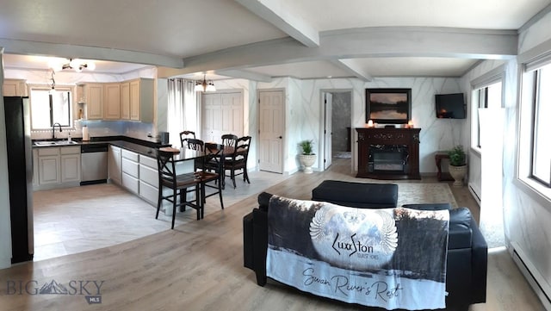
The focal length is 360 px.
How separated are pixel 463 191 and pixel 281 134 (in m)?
3.95

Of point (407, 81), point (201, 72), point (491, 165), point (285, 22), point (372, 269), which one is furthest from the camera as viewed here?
point (407, 81)

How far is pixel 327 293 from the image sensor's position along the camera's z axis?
8.95ft

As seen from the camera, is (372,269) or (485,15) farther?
(485,15)

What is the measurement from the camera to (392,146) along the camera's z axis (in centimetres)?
808

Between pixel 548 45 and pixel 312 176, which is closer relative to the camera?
pixel 548 45

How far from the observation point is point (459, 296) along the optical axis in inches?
99.3

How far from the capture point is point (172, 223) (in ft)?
15.0

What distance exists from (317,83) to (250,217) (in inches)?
245

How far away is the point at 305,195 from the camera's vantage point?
21.0ft

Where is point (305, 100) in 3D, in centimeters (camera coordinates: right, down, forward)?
(73, -135, 895)

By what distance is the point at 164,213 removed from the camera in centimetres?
519

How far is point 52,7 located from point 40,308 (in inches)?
98.4

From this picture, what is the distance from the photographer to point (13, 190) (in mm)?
3561

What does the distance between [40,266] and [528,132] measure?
493 centimetres

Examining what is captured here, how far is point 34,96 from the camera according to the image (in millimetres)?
7070

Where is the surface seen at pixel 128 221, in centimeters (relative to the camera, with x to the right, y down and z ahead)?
(-196, 88, 485)

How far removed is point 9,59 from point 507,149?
7.42 m

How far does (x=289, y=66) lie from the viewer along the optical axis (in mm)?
6734

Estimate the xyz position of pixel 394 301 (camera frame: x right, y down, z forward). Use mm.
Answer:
(838, 1022, 2557)

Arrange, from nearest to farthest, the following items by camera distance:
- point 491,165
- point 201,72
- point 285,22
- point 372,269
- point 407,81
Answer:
point 372,269 < point 285,22 < point 491,165 < point 201,72 < point 407,81

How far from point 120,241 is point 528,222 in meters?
4.22

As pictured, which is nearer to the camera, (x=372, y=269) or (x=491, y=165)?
(x=372, y=269)
